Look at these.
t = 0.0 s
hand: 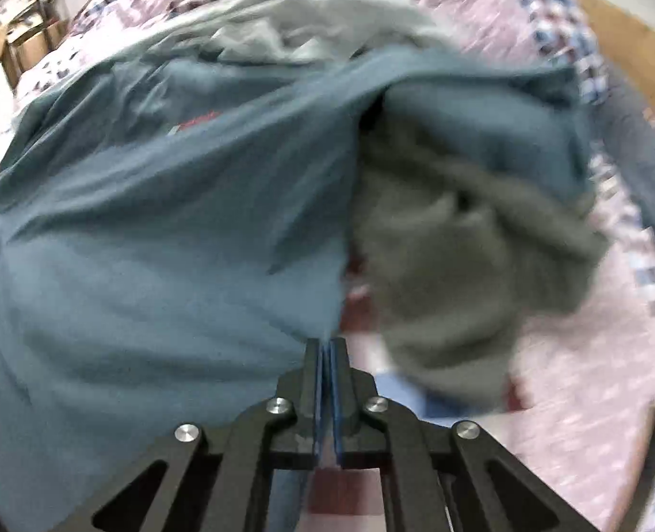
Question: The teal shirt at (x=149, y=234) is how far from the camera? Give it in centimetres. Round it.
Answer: 18 centimetres

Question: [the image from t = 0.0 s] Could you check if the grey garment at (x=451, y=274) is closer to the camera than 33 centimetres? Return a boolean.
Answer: true

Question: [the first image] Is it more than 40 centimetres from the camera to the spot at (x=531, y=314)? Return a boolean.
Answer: false

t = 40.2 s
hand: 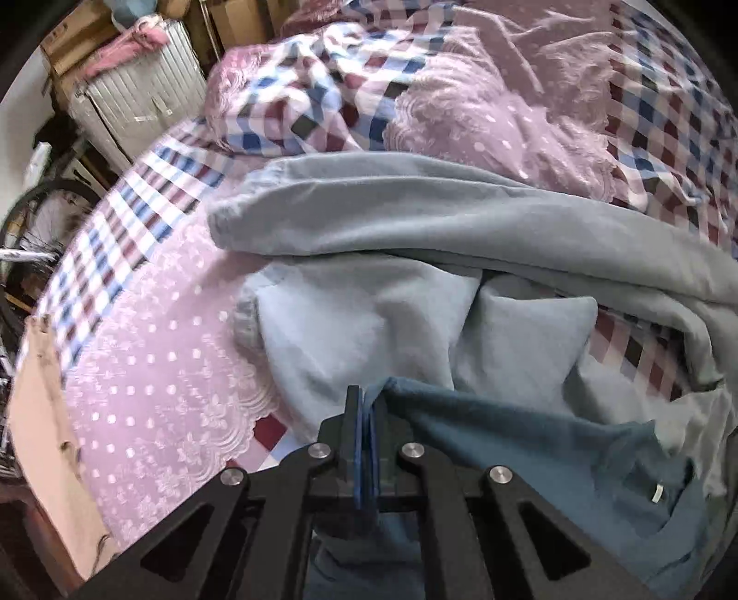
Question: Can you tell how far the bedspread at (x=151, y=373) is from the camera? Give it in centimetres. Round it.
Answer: 21 centimetres

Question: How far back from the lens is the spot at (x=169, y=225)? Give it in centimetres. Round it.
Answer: 27 centimetres

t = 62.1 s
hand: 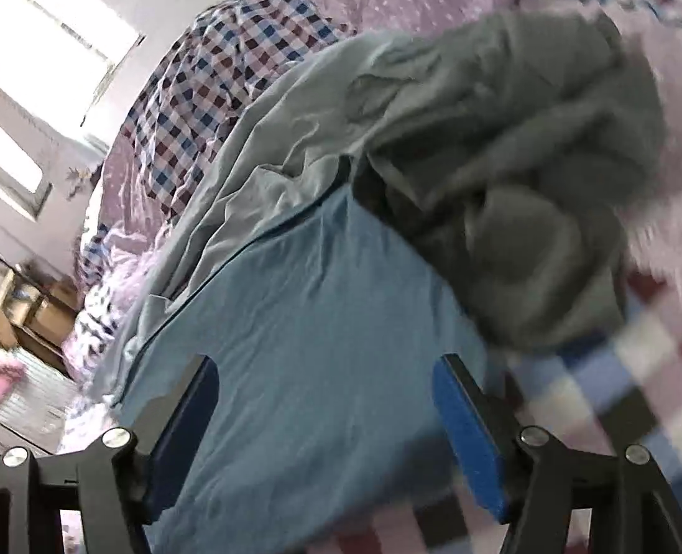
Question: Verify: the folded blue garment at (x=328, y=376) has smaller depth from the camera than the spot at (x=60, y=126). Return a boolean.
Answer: true

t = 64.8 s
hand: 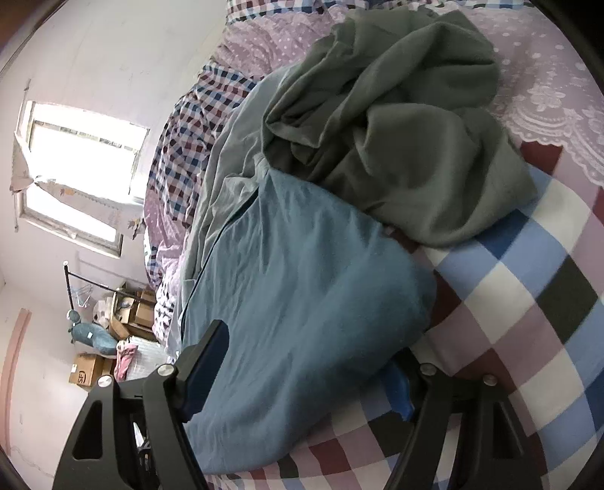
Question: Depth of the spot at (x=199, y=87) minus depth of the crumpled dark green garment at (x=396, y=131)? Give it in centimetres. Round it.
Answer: 49 centimetres

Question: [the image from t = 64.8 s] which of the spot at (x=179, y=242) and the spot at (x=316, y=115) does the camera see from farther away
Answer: the spot at (x=179, y=242)

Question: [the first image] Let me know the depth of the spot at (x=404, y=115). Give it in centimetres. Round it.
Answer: 16 centimetres

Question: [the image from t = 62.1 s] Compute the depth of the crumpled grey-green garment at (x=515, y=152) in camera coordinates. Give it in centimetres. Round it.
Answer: 20 centimetres

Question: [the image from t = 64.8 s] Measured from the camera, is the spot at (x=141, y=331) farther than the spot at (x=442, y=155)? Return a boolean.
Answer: true

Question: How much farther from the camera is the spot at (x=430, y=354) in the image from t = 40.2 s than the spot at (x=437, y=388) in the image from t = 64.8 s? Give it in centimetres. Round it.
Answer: 9 centimetres

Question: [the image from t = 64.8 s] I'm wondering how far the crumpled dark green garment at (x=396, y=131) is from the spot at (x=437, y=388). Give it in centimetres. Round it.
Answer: 13 centimetres

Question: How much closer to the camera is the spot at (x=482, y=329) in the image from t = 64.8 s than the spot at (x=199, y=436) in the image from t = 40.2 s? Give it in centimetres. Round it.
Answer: 12 centimetres

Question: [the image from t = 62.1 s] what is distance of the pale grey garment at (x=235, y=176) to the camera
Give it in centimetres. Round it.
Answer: 61 centimetres

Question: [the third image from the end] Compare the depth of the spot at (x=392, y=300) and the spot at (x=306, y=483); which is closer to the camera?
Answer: the spot at (x=306, y=483)

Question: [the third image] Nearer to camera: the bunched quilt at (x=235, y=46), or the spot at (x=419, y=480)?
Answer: the spot at (x=419, y=480)

